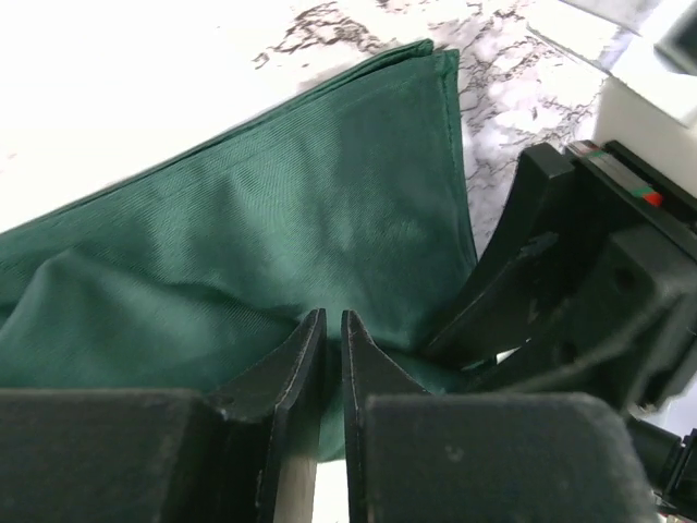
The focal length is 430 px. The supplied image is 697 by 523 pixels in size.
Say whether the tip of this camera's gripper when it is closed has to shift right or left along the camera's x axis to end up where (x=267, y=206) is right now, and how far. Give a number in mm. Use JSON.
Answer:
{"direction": "left", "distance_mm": 21}

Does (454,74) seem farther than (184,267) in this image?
Yes

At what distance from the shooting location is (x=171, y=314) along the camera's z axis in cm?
12.8

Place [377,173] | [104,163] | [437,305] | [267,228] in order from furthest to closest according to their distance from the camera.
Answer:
[437,305] > [377,173] > [267,228] > [104,163]

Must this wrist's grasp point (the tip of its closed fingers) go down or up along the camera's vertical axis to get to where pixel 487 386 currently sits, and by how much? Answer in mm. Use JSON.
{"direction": "down", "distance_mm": 28}

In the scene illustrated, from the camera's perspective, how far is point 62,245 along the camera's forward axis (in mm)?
107

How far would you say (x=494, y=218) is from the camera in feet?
0.752

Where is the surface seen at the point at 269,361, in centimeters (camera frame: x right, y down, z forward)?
(-1.9, 2.2, 9.8)

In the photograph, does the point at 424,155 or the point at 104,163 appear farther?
the point at 424,155

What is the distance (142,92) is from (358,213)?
0.086 metres

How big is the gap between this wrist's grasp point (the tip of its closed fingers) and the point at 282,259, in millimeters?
28

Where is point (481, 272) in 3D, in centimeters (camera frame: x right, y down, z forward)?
(5.4, 0.3, 17.6)

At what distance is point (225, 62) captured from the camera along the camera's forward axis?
0.398 feet

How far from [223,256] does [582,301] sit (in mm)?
113

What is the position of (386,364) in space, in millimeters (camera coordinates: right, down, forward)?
(8, 22, 97)

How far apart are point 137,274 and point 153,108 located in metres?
0.046

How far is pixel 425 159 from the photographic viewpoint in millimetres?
182

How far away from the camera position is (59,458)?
0.031 m

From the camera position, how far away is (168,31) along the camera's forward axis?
0.110m

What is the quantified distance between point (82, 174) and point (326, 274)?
0.086 metres

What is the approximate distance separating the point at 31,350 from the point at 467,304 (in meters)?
0.149

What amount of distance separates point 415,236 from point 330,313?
0.173ft

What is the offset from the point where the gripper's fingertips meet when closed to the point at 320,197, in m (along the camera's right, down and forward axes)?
(-0.005, -0.044, 0.006)

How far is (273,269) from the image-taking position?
0.485 feet

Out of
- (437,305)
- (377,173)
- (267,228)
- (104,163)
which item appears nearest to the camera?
(104,163)

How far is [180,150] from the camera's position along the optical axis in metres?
0.119
